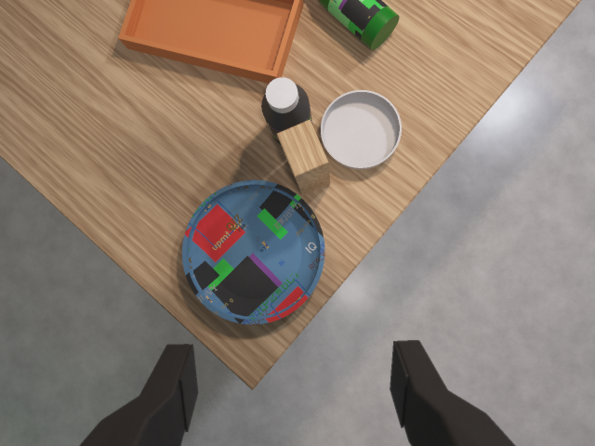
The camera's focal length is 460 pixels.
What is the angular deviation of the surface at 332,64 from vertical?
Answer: 90 deg
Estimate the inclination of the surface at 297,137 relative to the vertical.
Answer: 90 deg
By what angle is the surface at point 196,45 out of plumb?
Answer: 90 deg
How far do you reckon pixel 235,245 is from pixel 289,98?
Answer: 18 cm
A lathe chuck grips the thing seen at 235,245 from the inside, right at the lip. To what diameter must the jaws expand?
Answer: 15 cm
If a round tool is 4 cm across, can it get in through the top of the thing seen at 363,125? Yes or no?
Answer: yes
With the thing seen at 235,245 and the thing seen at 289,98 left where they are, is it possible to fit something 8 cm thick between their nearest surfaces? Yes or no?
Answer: no
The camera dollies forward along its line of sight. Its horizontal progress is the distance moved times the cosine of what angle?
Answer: 82 deg
